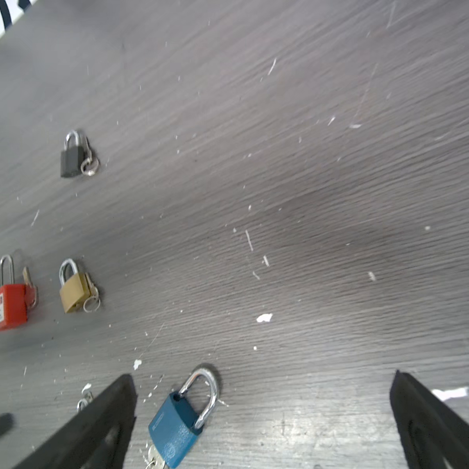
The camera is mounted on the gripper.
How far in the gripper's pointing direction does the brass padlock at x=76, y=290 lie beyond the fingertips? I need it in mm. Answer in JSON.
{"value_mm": 163}
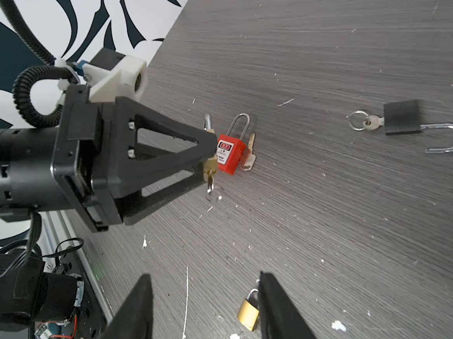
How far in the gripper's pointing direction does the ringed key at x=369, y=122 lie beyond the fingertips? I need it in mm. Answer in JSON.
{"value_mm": 197}
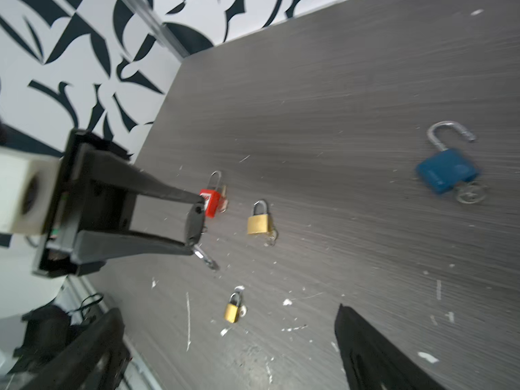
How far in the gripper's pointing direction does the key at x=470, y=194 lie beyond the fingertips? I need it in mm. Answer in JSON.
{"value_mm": 137}
